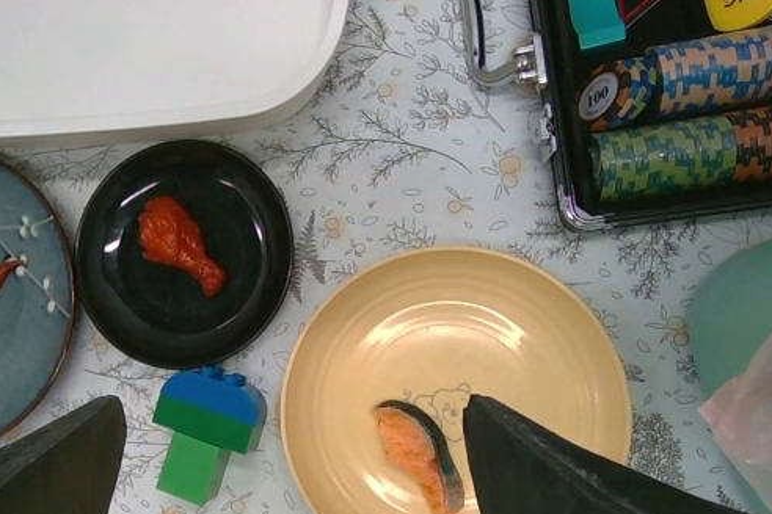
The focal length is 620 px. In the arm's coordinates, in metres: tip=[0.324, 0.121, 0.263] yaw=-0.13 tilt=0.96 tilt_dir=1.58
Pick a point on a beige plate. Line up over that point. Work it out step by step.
Beige plate: pixel (432, 328)
Going straight down, the gripper lands at: (372, 388)
Offset right in the image ≈ 0.037 m
Offset up in the image ≈ 0.038 m
Image right, in the arm's axes = (cos(yaw), sin(yaw)) = (cos(-0.13), sin(-0.13)) = (0.992, -0.130)
Image up, in the arm's axes = (-sin(yaw), cos(yaw)) = (0.130, 0.992)
Move = offset right * image right + offset up * image up = 0.037 * (0.992, -0.130) + 0.038 * (0.130, 0.992) = (0.042, 0.033) m
Goal = tip + move = (0.324, 0.121) + (0.042, 0.033) = (0.366, 0.154) m
Length of the move = sqrt(0.042^2 + 0.033^2) = 0.053 m
Already lined up (within 0.02 m)? 0.053 >= 0.02, so no
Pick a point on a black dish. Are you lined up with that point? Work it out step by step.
Black dish: pixel (146, 307)
Going straight down, the gripper lands at: (372, 388)
Offset right in the image ≈ -0.150 m
Offset up in the image ≈ 0.053 m
Image right, in the arm's axes = (cos(yaw), sin(yaw)) = (cos(-0.13), sin(-0.13)) = (0.992, -0.130)
Image up, in the arm's axes = (-sin(yaw), cos(yaw)) = (0.130, 0.992)
Move = offset right * image right + offset up * image up = -0.150 * (0.992, -0.130) + 0.053 * (0.130, 0.992) = (-0.142, 0.072) m
Goal = tip + move = (0.324, 0.121) + (-0.142, 0.072) = (0.182, 0.193) m
Length of the move = sqrt((-0.142)^2 + 0.072^2) = 0.159 m
Lined up (within 0.02 m)? 0.159 >= 0.02, so no
